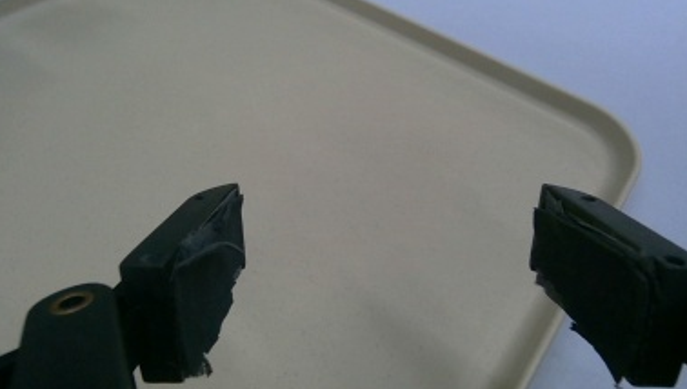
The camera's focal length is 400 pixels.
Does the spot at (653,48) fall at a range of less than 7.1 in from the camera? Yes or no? No
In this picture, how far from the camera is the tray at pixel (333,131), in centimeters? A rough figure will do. I'd say 21 cm.
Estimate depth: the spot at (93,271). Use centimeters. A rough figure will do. Depth: 17 cm.
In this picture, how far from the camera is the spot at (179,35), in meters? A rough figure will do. Somewhere near 0.26 m.
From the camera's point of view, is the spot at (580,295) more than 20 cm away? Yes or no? No
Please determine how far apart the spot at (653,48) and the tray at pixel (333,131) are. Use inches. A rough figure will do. About 9 in apart.
